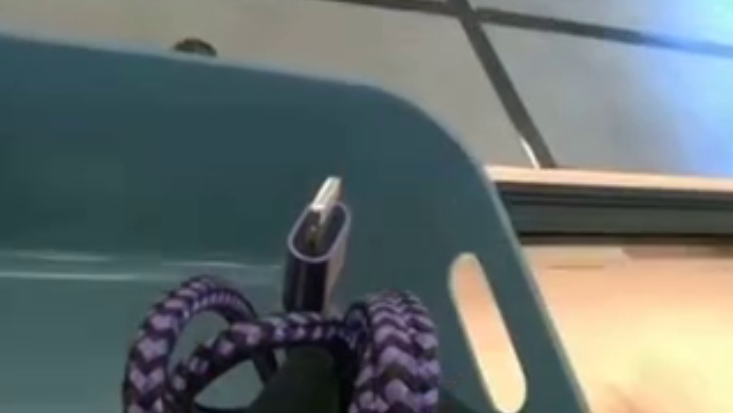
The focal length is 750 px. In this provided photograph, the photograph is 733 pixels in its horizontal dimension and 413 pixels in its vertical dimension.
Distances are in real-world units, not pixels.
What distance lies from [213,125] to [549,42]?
2299 millimetres

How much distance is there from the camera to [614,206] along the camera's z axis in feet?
1.184

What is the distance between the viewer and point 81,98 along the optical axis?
0.659 ft

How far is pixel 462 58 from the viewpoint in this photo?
2.138 m

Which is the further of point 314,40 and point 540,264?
point 314,40

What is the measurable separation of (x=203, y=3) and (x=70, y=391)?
1738 mm

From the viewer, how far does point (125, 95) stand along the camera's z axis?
0.205 m

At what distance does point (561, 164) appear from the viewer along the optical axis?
2001 mm

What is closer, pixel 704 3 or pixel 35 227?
pixel 35 227

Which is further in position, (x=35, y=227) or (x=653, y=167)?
(x=653, y=167)

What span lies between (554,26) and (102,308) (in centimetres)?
240.2

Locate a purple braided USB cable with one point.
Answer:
[393, 381]

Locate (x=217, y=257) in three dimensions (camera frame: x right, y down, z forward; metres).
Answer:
(-0.050, 0.017, 0.247)

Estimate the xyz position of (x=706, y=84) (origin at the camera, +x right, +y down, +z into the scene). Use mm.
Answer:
(1109, -398, 2631)

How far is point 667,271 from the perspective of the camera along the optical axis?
0.368 m

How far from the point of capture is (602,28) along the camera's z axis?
2578 millimetres

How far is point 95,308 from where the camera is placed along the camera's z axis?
224mm
